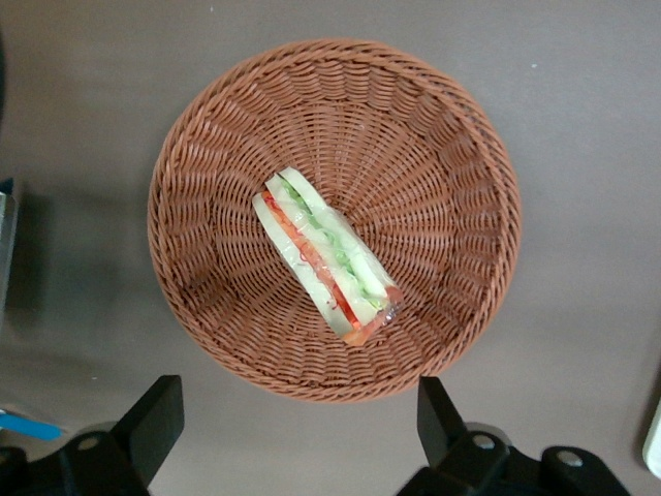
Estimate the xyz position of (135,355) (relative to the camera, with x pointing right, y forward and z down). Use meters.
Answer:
(-0.204, 0.412, 0.106)

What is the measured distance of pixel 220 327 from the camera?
35.6 centimetres

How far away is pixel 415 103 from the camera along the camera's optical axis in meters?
0.304

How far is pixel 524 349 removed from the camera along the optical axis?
39.3cm

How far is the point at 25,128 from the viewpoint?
0.354 metres

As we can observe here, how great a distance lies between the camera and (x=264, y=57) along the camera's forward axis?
0.281m

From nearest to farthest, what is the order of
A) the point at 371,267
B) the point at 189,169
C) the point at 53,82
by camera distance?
the point at 371,267 → the point at 189,169 → the point at 53,82

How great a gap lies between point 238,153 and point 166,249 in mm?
100

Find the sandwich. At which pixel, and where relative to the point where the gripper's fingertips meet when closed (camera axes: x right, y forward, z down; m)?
(325, 252), offset (0.007, 0.115, -0.053)

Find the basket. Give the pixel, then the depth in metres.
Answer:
[445, 155], 0.327 metres

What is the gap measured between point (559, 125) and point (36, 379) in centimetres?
56.9

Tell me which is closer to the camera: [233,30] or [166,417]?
[166,417]

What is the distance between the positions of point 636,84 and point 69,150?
488 millimetres

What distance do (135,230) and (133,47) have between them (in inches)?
6.24

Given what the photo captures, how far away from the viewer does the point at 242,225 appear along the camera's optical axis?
14.10 inches

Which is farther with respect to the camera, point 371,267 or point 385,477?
point 385,477

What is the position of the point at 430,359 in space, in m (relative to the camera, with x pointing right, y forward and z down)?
(0.081, 0.336, 0.089)

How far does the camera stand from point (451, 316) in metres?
0.343

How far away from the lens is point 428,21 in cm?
32.0
